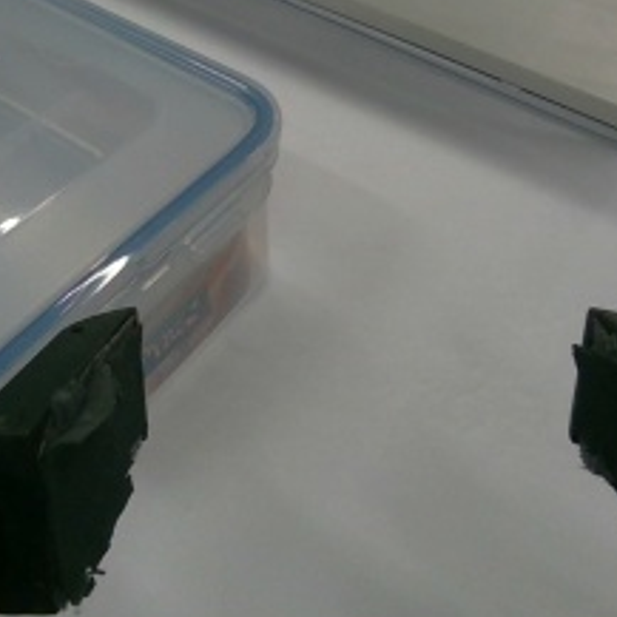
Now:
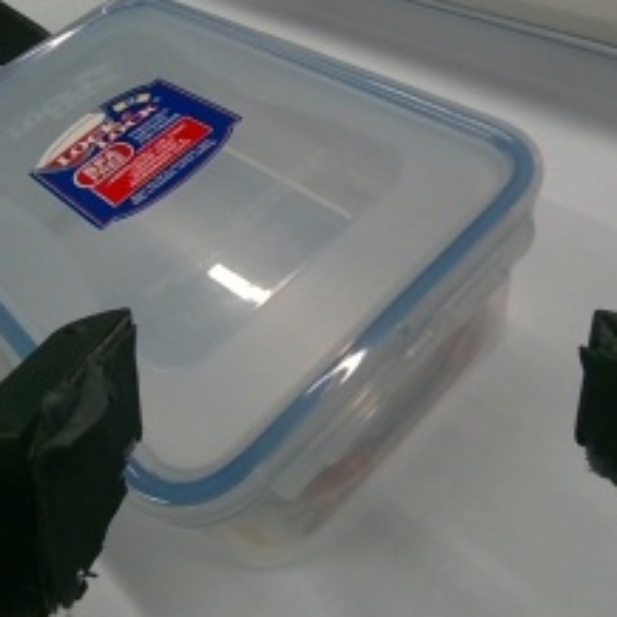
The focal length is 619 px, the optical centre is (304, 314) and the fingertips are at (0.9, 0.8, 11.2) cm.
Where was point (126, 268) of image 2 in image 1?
out of view
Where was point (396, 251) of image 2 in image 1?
[142, 190]
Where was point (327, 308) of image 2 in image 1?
[70, 240]
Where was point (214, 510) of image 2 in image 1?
out of view
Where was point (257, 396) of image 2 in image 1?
out of view
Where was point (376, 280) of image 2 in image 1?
[121, 214]
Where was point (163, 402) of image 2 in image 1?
out of view
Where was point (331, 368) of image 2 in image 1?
[65, 295]
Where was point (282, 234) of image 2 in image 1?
[31, 170]
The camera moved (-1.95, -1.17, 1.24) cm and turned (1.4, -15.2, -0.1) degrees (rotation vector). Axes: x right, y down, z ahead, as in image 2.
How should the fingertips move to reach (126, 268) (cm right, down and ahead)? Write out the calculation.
In image 1: out of view, so can't triangulate
Estimated depth ~ 15.4 cm
Right of the camera = (x - centre x) * depth / focal length = (126 - 304) * 15.4 / 619 = -4.4 cm
Down from the camera = (y - centre y) * depth / focal length = (268 - 314) * 15.4 / 619 = -1.1 cm
Offset = (right, down, depth) - fingertips = (-4.4, -1.1, 15.4) - (0.9, 0.8, 11.2) = (-5.3, -1.9, 4.2) cm
Is that point where the fingertips would close? no
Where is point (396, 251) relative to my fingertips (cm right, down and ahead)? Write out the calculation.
In image 1: (142, 190)
Lens distortion: small
With the camera's turn undone = (142, 190) rotated by (-1.4, 15.2, 0.1) degrees = (310, 209)
Disparity in x = 310 - 396 = -86 px
Pixels from centre = 310 - 304 = 6 px
Depth = (focal length * move right - pixels from centre * move ahead) / disparity = (619 * (-1.95) - 6 * 1.24) / (-86) = (-1207.05 - 7.44) / (-86) = -1214.49 / (-86) = 14.1 cm
Right of the camera = (x - centre x) * depth / focal length = (396 - 304) * 14.1 / 619 = 2.1 cm
Down from the camera = (y - centre y) * depth / focal length = (251 - 314) * 14.1 / 619 = -1.4 cm
Offset = (right, down, depth) - fingertips = (2.1, -1.4, 14.1) - (0.9, 0.8, 11.2) = (1.2, -2.2, 2.9) cm
Is that point where the fingertips would close? no
